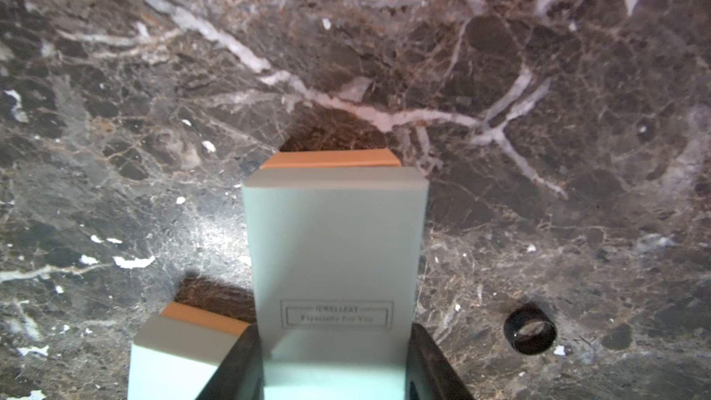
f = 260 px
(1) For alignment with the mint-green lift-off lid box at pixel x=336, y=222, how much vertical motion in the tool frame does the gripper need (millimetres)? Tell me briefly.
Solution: You need 46 mm up.
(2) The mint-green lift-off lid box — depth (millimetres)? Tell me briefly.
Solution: Close to 75 mm.
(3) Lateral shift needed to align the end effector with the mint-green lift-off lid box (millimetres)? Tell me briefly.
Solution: Something like 1 mm to the right.
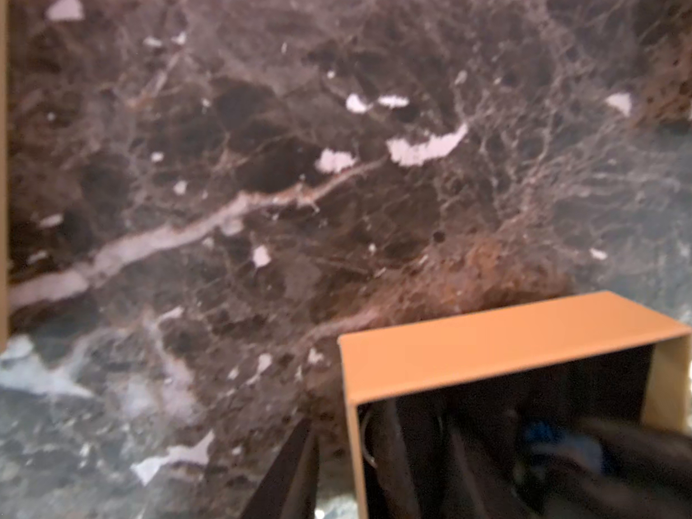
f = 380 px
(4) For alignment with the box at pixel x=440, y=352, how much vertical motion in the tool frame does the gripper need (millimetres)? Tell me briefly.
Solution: You need 26 mm up.
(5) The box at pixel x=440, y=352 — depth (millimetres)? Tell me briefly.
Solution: Close to 84 mm.
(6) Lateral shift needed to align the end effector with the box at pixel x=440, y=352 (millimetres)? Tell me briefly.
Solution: Something like 14 mm to the right.
